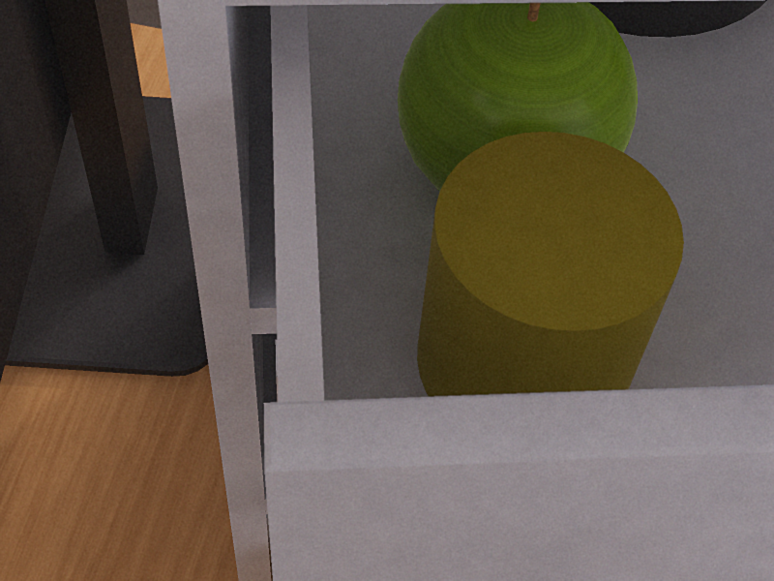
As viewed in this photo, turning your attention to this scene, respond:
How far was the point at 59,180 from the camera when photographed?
0.806 metres

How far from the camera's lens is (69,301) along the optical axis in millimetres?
753

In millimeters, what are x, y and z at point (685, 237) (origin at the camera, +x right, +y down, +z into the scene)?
(84, -15, 342)

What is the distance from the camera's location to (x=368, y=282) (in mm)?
329

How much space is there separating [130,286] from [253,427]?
403 millimetres

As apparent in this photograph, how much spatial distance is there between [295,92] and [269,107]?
0.114 metres

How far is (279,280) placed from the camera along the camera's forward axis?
228 mm

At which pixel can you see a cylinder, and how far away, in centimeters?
[545,268], 26.4 centimeters

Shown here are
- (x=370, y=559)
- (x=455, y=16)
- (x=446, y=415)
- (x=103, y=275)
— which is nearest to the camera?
(x=446, y=415)

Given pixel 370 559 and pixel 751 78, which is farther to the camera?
pixel 751 78

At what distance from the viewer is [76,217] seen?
790 mm

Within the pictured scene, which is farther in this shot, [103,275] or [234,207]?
[103,275]

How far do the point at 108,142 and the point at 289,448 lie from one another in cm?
53.2

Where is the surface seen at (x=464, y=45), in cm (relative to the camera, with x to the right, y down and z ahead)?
(1.9, -6.1, 30.4)

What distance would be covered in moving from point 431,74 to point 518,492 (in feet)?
0.461

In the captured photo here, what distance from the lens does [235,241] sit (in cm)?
30.0

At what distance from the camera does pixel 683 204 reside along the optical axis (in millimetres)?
349

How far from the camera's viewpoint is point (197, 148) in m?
0.271
